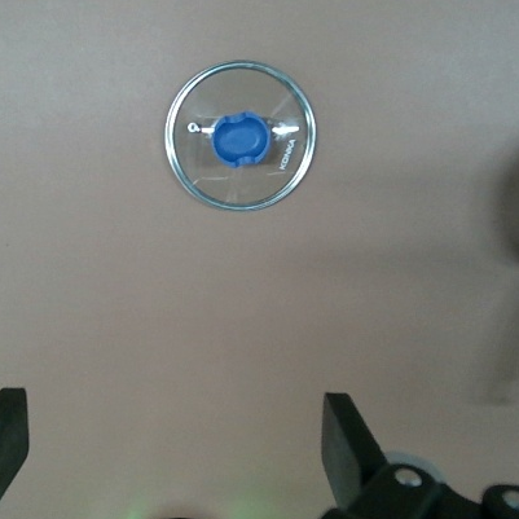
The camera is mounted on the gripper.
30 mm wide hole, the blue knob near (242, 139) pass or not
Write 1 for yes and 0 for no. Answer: 0
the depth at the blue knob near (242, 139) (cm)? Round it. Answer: 54
